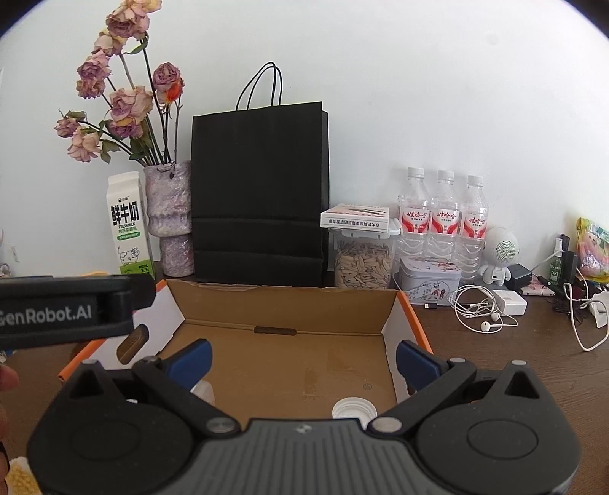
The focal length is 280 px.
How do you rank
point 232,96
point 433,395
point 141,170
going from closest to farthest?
point 433,395, point 232,96, point 141,170

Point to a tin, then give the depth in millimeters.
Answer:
(430, 280), 440 millimeters

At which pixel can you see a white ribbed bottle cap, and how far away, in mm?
[353,409], 240 mm

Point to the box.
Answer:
[286, 304]

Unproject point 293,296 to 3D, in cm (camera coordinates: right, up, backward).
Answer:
(-1.5, -2.8, -36.2)

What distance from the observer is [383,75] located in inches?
17.28

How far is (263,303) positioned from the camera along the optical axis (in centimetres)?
37.0

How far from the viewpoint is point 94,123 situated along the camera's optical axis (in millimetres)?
565

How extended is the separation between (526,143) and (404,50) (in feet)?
1.065

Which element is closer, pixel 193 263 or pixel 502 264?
pixel 502 264

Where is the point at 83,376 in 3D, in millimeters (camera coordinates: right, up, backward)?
(-69, -32, -64)

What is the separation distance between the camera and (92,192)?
0.655 metres

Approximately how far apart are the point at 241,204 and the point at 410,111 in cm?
37.3

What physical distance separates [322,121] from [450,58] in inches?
13.15

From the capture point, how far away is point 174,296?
15.06 inches

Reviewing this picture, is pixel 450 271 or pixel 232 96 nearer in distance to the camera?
pixel 450 271

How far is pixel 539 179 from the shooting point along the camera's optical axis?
1.441 feet

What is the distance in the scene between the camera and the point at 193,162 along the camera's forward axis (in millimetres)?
469

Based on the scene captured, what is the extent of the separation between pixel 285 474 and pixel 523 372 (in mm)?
79

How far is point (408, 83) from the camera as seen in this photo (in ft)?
1.430
